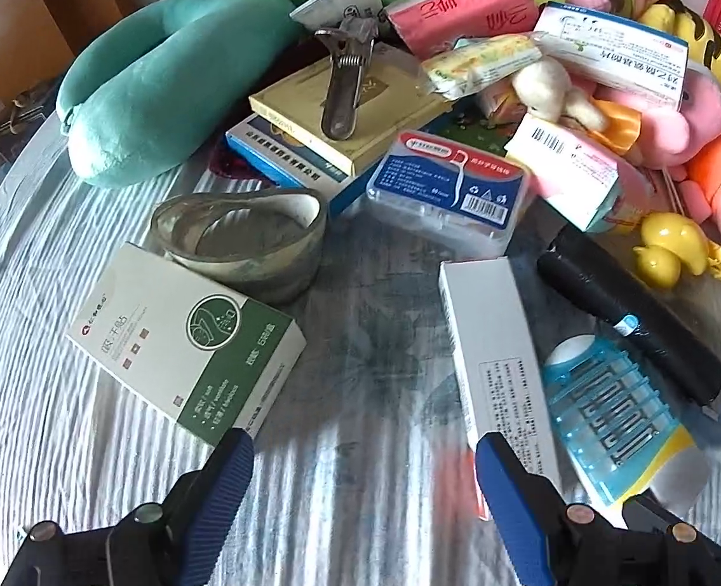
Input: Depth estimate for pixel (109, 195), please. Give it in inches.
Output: Around 12.0 in.
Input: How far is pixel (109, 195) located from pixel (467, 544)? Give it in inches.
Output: About 15.4 in apart.
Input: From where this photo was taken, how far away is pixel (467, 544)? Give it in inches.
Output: Its depth is about 6.4 in.
